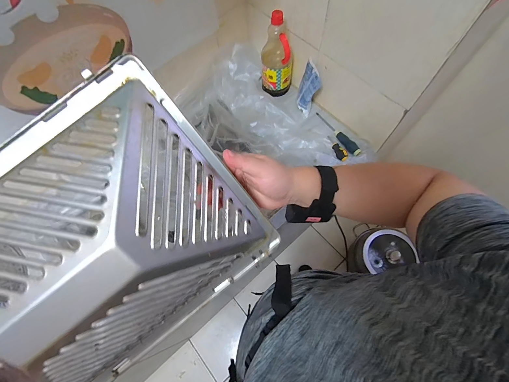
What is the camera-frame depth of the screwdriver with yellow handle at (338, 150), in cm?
79.2
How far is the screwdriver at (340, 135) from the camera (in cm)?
81.8
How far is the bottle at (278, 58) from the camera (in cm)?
79.1
